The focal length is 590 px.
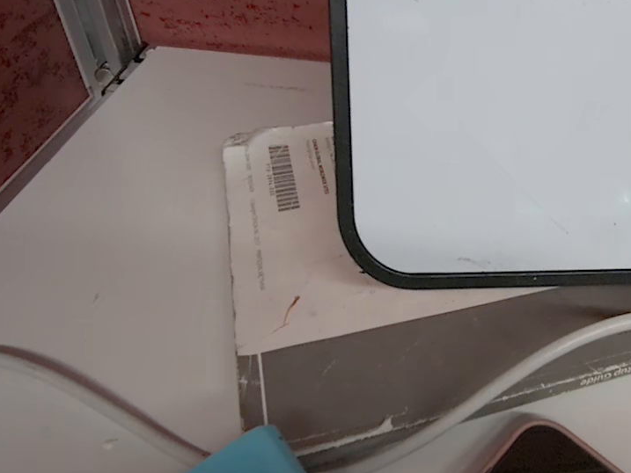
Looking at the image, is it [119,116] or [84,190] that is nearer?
[84,190]

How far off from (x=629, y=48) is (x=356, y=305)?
14.1cm

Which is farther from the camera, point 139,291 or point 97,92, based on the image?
point 97,92

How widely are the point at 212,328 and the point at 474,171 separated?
135mm

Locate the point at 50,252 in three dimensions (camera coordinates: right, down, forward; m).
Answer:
(-0.114, 0.007, 0.317)

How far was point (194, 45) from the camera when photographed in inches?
19.69

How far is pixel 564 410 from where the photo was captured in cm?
21.8

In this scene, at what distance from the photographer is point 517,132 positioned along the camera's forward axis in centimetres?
18.7

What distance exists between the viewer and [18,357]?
27.5 cm

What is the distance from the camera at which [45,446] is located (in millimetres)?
244

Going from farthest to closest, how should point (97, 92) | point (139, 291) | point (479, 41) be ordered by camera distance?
point (97, 92) > point (139, 291) > point (479, 41)

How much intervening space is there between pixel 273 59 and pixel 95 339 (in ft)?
0.77

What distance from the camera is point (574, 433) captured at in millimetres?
211

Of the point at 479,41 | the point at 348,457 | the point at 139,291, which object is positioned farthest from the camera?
the point at 139,291

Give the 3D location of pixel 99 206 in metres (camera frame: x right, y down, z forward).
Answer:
(-0.101, -0.014, 0.338)

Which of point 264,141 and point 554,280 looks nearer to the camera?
point 554,280

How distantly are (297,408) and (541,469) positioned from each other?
89mm

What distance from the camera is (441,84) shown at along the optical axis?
187 mm

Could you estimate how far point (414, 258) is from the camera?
0.669 feet

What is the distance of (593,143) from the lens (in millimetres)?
184

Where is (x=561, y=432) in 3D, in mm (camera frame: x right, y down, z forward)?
(89, 67, 200)

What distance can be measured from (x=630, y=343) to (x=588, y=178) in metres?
0.07

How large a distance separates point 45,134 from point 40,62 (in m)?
0.04
